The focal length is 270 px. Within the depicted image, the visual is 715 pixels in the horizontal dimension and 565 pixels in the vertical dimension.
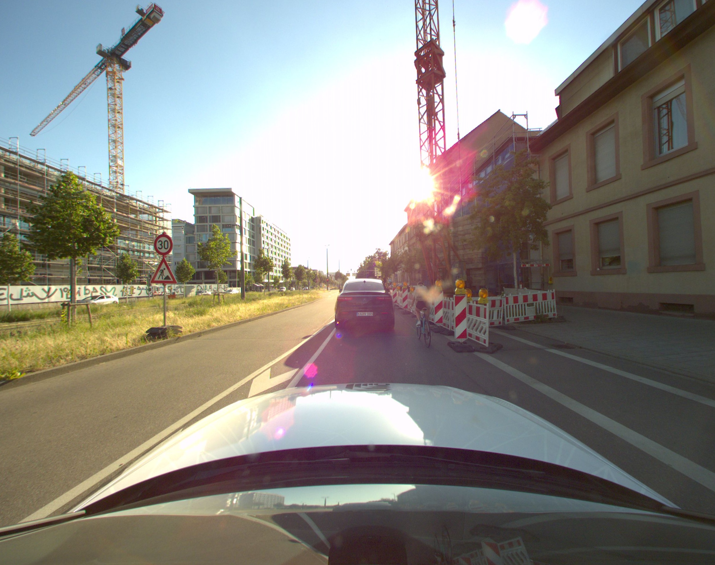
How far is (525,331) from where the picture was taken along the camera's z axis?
8425 mm

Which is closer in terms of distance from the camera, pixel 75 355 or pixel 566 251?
pixel 75 355

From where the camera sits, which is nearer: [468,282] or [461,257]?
[468,282]

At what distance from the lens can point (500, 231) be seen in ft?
34.5

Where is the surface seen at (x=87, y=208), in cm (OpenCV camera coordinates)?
(-963, -260, 991)

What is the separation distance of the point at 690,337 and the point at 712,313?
2.93 metres

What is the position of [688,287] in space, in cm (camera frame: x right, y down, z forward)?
(1010, 14, 801)

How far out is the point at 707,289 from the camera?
7.57 meters

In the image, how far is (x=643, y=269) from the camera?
9.28m

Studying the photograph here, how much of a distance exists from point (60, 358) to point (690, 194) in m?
16.6

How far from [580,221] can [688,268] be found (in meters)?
4.44

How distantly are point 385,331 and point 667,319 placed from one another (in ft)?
28.2

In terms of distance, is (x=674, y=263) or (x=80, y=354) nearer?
(x=80, y=354)

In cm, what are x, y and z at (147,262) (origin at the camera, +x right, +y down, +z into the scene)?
(-4550, -423, 5995)

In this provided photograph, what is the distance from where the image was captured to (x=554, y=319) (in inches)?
364

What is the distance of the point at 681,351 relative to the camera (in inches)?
207

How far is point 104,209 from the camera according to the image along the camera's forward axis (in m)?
10.2

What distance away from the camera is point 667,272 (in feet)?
28.1

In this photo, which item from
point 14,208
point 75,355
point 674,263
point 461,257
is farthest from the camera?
point 14,208

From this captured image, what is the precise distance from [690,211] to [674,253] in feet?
4.36

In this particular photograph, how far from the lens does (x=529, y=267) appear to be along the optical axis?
1542 centimetres

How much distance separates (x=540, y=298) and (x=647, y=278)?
3748 millimetres

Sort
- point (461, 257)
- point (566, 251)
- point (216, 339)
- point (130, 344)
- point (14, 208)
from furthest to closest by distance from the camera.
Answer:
point (14, 208), point (461, 257), point (566, 251), point (216, 339), point (130, 344)
